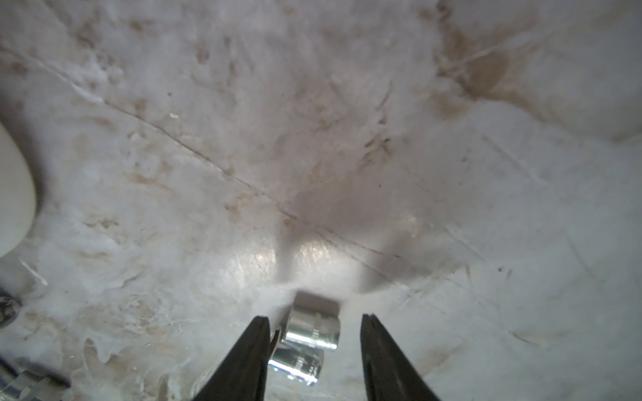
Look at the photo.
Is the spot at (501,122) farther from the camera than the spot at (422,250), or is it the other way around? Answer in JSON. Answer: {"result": "spot at (422,250)"}
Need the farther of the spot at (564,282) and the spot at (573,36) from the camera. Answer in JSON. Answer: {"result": "spot at (564,282)"}
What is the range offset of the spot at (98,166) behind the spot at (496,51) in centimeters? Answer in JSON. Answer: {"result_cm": 2.4}
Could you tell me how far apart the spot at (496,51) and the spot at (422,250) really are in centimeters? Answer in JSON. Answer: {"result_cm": 6.8}
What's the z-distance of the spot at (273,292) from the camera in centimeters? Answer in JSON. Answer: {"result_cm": 11.0}
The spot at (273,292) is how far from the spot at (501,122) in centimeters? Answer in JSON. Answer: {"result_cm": 11.1}
